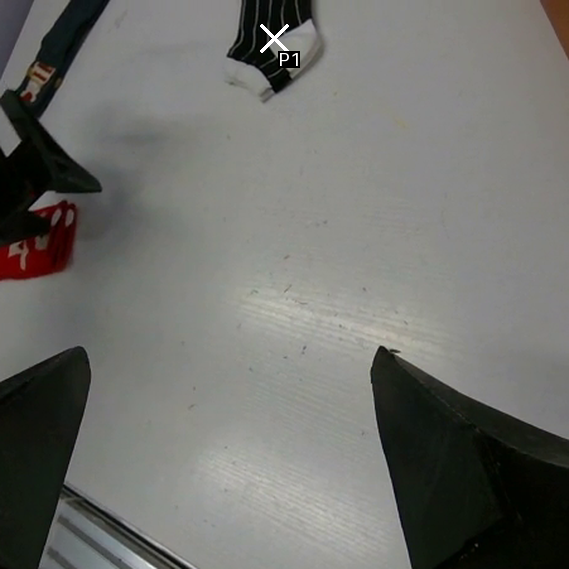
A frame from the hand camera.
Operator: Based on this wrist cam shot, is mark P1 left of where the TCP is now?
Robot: No.
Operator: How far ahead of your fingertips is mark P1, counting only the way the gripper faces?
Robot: Counting only the direction the gripper points, mark P1 is ahead of the jaw tips by 0.410 meters.
